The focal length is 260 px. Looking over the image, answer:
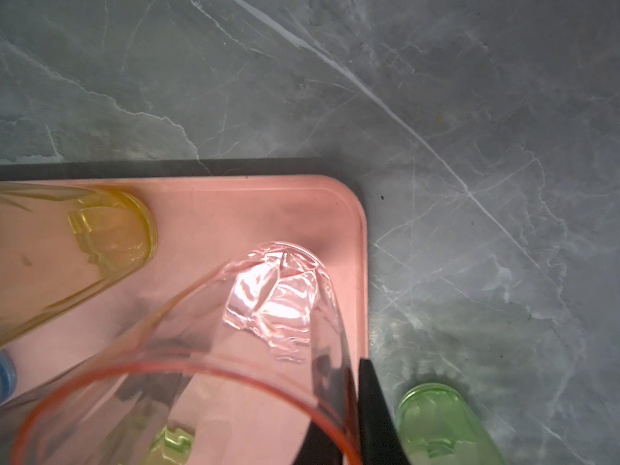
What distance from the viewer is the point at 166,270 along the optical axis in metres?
0.22

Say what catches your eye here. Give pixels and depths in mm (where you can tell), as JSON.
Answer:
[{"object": "flat salmon-pink tray", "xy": [210, 209], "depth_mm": 205}, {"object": "translucent pink plastic tumbler", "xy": [273, 290]}]

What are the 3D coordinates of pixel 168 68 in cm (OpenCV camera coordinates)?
(-9.7, -10.7, 19.4)

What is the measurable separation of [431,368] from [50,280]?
0.24 metres

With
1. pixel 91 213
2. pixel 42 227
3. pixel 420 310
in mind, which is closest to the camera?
pixel 42 227

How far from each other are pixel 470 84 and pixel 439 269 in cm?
12.2

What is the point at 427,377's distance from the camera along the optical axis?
7.96 inches

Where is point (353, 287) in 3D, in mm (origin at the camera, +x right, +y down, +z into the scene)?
(35, 39, 197)

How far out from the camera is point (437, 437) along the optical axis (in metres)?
0.16

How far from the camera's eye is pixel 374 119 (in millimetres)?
176

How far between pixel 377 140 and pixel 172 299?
19.4 centimetres

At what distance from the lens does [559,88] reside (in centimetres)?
15.1

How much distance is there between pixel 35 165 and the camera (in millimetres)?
224

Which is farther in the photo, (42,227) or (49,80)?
(49,80)

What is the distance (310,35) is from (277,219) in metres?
0.12

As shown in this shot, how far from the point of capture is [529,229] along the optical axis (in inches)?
6.68

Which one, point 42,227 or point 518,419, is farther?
point 518,419

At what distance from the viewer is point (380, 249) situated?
19.1cm
